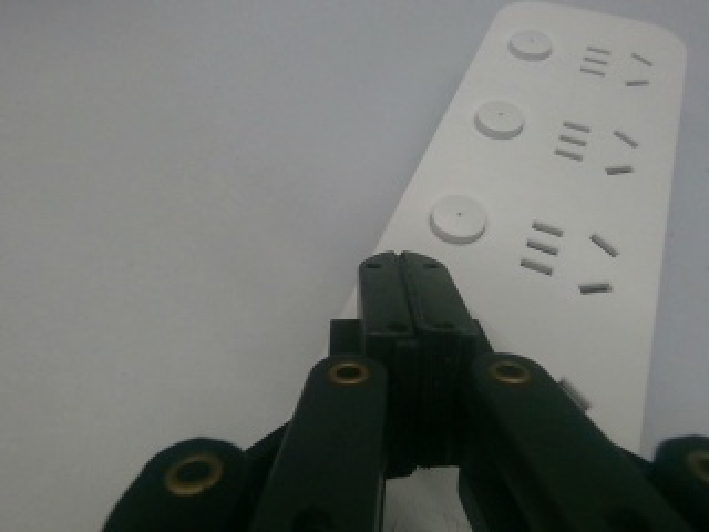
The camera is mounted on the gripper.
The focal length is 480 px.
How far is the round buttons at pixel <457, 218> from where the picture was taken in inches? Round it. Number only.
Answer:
5
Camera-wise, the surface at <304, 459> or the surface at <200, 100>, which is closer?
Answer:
surface at <304, 459>
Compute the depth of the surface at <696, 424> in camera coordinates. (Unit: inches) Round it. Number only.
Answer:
5
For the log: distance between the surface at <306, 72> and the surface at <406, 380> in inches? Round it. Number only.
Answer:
7
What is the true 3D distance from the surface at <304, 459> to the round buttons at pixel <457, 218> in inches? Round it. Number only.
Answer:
4
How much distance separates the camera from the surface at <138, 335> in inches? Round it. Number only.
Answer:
6
